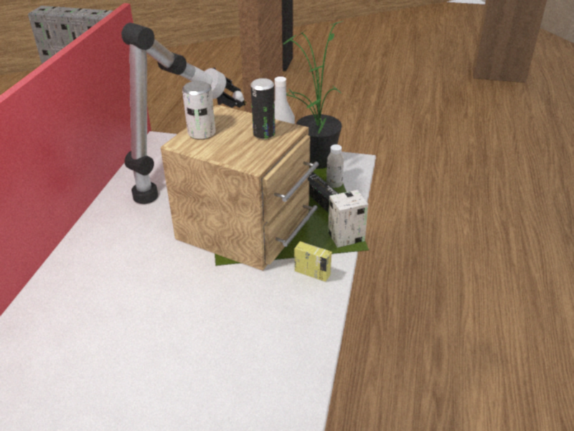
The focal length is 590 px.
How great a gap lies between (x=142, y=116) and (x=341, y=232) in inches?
23.35

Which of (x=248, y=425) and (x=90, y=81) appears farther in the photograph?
(x=90, y=81)

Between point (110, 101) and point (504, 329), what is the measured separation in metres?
1.697

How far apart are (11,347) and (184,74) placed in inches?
33.40

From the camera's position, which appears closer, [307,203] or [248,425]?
[248,425]

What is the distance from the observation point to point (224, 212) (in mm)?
1382

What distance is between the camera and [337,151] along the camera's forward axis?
1645mm

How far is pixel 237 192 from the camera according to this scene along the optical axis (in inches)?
52.18

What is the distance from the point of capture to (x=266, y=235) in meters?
1.379

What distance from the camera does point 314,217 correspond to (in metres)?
1.599

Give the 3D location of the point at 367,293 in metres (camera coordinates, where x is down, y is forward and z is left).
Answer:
(0.330, 2.503, -0.339)

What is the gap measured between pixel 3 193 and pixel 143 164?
389 mm

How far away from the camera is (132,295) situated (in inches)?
54.08

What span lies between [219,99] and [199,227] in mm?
482

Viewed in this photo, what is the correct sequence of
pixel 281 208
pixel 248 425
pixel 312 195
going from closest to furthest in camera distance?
pixel 248 425, pixel 281 208, pixel 312 195

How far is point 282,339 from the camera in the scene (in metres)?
1.266

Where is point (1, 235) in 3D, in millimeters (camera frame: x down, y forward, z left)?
(43, 1294, 625)

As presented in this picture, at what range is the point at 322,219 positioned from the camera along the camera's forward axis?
159.1cm

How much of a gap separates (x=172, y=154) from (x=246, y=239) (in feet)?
0.859

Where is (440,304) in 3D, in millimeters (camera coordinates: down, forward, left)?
(367, 2450, -635)

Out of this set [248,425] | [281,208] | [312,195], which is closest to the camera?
[248,425]

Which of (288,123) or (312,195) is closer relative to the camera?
(288,123)

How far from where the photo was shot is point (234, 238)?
141.7cm
